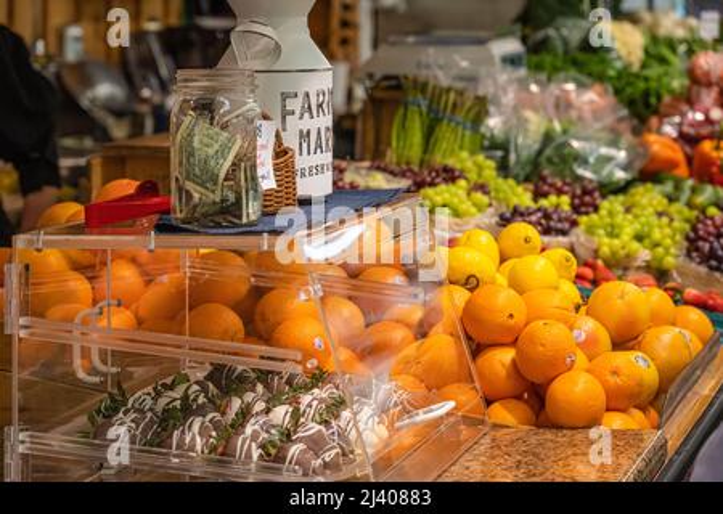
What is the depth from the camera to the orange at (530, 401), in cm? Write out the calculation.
Edges: (523, 389), (543, 411)
Real size across the view: about 5.8 cm
Size in pixels = sqrt((543 - 523)^2 + (411 - 389)^2) = 30 px
Focal length: about 1300 px
Depth = focal length * real size / size in pixels = 1300 * 5.8 / 30 = 251.3 cm
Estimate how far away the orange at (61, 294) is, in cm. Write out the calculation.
Edges: (29, 298), (91, 286)
Real size across the view: about 10.6 cm
Size in pixels = sqrt((91 - 29)^2 + (298 - 286)^2) = 63 px
Depth = focal length * real size / size in pixels = 1300 * 10.6 / 63 = 218.7 cm
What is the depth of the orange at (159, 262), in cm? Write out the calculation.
Edges: (137, 263), (181, 257)
Real size across the view: about 8.0 cm
Size in pixels = sqrt((181 - 137)^2 + (263 - 257)^2) = 44 px
Depth = focal length * real size / size in pixels = 1300 * 8.0 / 44 = 236.4 cm
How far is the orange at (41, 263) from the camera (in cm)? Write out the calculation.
Edges: (19, 260), (67, 260)
Real size across the view: about 8.0 cm
Size in pixels = 67 - 19 = 48 px
Depth = focal length * real size / size in pixels = 1300 * 8.0 / 48 = 216.7 cm
